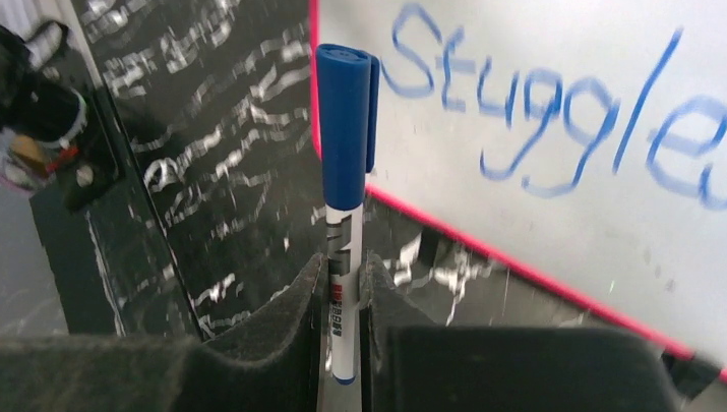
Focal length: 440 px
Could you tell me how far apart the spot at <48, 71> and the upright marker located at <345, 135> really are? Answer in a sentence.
The spot at <48, 71> and the upright marker located at <345, 135> are 55.7 cm apart.
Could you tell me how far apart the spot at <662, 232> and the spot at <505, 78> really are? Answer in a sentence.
The spot at <662, 232> and the spot at <505, 78> are 10.3 cm apart.
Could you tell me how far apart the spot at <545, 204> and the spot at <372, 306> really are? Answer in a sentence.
The spot at <545, 204> and the spot at <372, 306> are 17.1 cm apart.
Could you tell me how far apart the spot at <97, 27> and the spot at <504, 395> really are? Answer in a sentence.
The spot at <97, 27> and the spot at <504, 395> are 61.1 cm apart.
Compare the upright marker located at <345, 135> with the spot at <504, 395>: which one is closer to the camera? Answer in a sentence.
When the upright marker located at <345, 135> and the spot at <504, 395> are compared by distance to the camera, the closer is the spot at <504, 395>.
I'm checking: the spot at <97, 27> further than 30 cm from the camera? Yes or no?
yes
